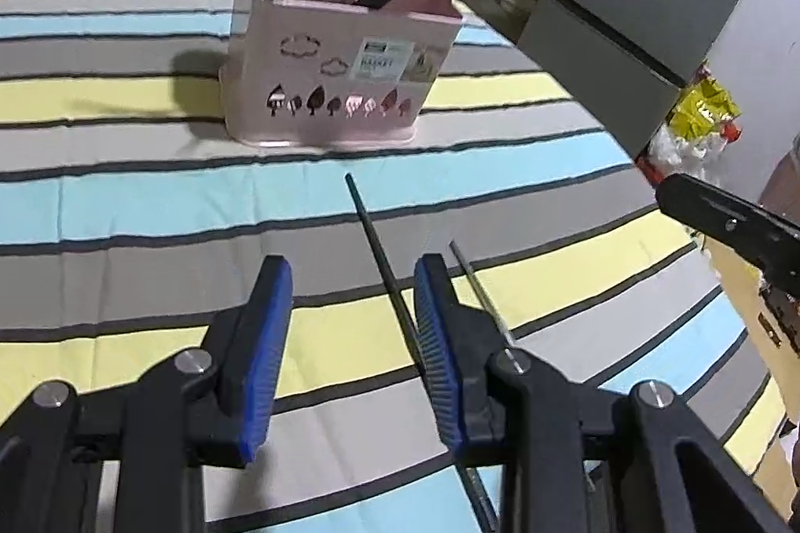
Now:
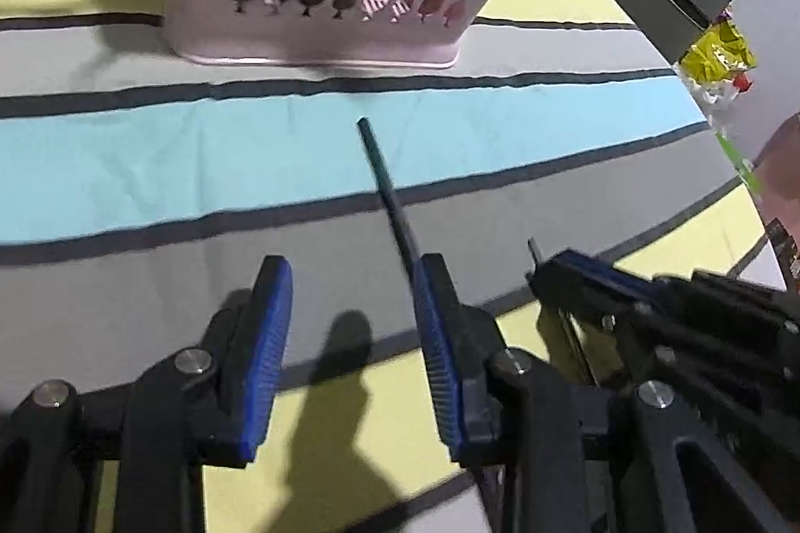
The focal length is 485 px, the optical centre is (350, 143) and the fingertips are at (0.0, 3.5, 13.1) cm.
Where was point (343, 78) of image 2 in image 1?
[336, 151]
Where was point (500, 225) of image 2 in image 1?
[435, 234]
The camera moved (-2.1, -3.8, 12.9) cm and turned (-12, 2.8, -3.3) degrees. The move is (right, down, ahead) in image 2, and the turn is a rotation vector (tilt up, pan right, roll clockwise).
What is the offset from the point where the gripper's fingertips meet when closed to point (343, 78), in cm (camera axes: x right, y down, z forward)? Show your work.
Match in image 1: (336, 151)
Lens distortion: small
Without the rotation = (336, 151) rotated by (12, -2.8, 3.3) degrees = (314, 47)
Parallax in y = 47 − 78 = -31 px
Pixels from centre = 47 − 143 = -96 px
Depth = (focal length × move down − pixels from centre × move ahead) / parallax = (485 × (-3.8) − (-96) × 12.9) / (-31) = (-1843 − (-1238.4)) / (-31) = -604.6 / (-31) = 19.5 cm
Right of the camera = (x − centre x) × depth / focal length = (343 − 350) × 19.5 / 485 = -0.3 cm
Down from the camera = (y − centre y) × depth / focal length = (78 − 143) × 19.5 / 485 = -2.6 cm
Offset = (right, down, depth) − fingertips = (-0.3, -2.6, 19.5) − (0.0, 3.5, 13.1) = (-0.3, -6.1, 6.4) cm
If I closed now, would that point be between the fingertips? no
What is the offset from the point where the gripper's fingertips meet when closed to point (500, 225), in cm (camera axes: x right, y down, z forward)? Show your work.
Match in image 1: (435, 234)
Lens distortion: small
Without the rotation = (435, 234) rotated by (12, -2.8, 3.3) degrees = (407, 135)
Parallax in x = 407 − 500 = -93 px
Pixels from centre = 407 − 350 = 57 px
Depth = (focal length × move right − pixels from centre × move ahead) / parallax = (485 × (-2.1) − 57 × 12.9) / (-93) = (-1018.5 − 735.3) / (-93) = -1753.8 / (-93) = 18.9 cm
Right of the camera ≈ 6.1 cm
Down from the camera ≈ 3.3 cm
Offset = (right, down, depth) − fingertips = (6.1, 3.3, 18.9) − (0.0, 3.5, 13.1) = (6.1, -0.2, 5.8) cm
If I closed now, would that point be between the fingertips? no
